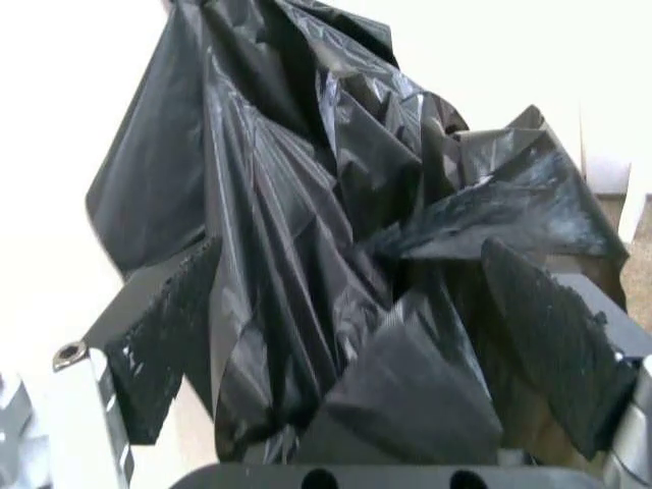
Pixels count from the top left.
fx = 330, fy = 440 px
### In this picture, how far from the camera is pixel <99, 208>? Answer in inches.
Pixel <99, 208> sits about 8.9 in away.

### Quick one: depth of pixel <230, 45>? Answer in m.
0.230 m, roughly.

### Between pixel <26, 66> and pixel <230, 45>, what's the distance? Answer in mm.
Best guess: 125 mm.

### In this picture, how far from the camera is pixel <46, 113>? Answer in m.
Close to 0.212 m.

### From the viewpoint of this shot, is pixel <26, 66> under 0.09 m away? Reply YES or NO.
NO

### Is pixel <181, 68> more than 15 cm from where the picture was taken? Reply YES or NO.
YES

